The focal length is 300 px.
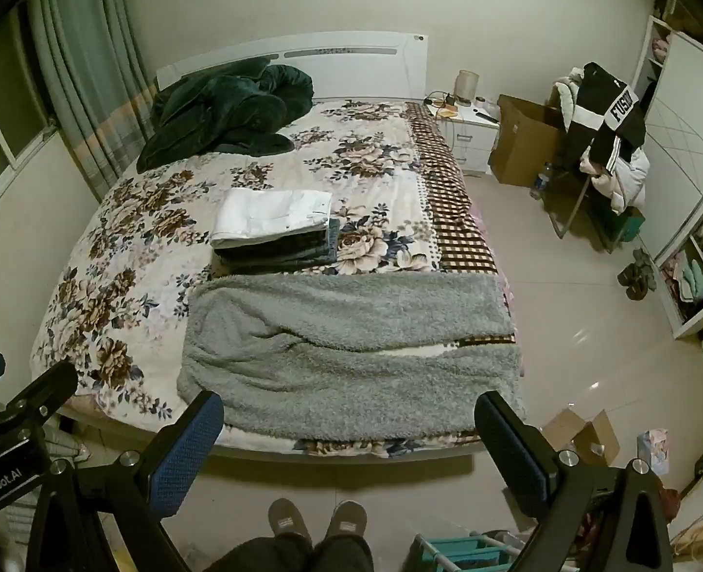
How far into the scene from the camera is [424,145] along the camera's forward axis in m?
1.347

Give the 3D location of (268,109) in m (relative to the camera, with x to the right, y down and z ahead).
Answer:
(-0.418, -0.909, 1.274)

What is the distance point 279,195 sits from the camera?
0.897 m

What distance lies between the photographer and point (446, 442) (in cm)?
64.6

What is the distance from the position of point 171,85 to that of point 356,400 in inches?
90.83

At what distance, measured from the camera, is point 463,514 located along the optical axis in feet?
2.891

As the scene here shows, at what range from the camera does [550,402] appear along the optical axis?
3.642ft

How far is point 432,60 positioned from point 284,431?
7.364 ft

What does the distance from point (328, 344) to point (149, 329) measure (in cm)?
59.9

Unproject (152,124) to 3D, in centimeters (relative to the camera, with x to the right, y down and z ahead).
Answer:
(-148.4, -125.5, 160.9)

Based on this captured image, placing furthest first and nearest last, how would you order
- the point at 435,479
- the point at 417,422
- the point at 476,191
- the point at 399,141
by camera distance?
the point at 476,191 > the point at 399,141 > the point at 435,479 > the point at 417,422

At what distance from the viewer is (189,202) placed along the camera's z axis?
1109 mm

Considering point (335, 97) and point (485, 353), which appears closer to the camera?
point (485, 353)

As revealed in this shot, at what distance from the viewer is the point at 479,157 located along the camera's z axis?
186.0cm

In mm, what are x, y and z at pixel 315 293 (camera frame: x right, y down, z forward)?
(-101, 22, 833)

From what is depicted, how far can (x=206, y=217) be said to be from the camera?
105.8 cm

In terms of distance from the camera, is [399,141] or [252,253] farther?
[399,141]

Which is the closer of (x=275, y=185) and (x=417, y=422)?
(x=417, y=422)

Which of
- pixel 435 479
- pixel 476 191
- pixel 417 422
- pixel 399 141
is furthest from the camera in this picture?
pixel 476 191

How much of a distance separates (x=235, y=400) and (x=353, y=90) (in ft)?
6.442

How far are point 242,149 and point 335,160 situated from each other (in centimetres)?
49.0

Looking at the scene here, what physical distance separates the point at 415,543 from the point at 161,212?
175.3 cm

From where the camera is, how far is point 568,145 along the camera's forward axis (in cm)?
131.0
